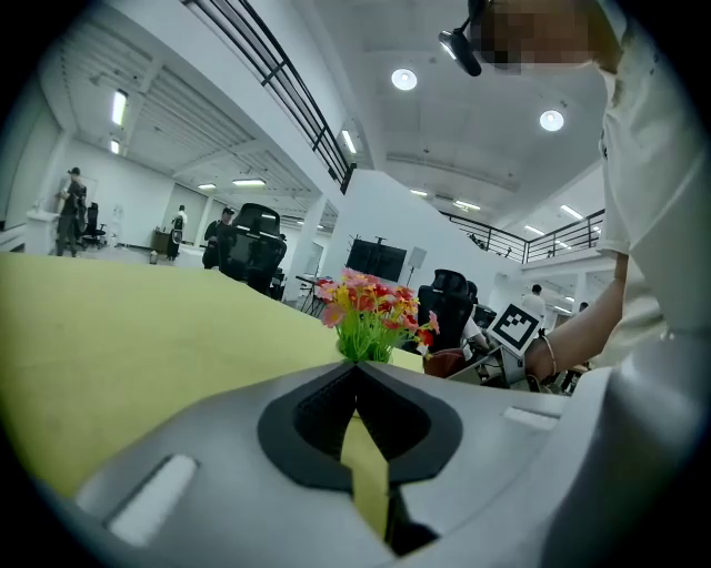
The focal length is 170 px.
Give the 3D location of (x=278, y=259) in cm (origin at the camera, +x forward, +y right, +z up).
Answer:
(120.3, -57.9, 15.9)

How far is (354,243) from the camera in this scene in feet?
11.818

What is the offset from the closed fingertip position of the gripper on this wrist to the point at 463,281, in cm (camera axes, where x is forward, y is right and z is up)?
(98.3, 78.0, 4.4)

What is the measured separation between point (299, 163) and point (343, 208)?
1806 mm

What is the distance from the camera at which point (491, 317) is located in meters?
2.287

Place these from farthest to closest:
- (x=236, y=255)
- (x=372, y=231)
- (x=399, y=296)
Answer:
(x=372, y=231) → (x=236, y=255) → (x=399, y=296)

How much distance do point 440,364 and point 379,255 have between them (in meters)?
3.276

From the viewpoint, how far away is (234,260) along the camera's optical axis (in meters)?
1.071

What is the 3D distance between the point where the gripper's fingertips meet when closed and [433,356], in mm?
238

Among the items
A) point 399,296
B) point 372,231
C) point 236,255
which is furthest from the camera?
point 372,231

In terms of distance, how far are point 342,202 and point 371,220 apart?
919 mm

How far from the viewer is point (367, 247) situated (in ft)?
11.558

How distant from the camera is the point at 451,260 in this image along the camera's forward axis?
3437mm

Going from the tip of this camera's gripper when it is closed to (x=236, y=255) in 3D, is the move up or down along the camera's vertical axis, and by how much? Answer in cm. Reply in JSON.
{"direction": "up", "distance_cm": 22.9}

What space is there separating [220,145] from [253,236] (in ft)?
9.972

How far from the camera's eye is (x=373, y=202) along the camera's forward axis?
12.632 feet

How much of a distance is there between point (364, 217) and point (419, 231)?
130.9 cm

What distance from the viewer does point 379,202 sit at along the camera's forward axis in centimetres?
382.4

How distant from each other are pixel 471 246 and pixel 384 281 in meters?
2.201

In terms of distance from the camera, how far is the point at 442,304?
3.715 feet

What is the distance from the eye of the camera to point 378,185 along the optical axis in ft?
12.670

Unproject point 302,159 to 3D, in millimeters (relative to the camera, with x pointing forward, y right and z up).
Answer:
(2334, -850, 1978)

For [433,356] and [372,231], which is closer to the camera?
[433,356]

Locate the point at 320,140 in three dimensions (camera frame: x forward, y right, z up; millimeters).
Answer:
(2691, -670, 2736)

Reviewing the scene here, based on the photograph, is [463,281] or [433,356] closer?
[433,356]
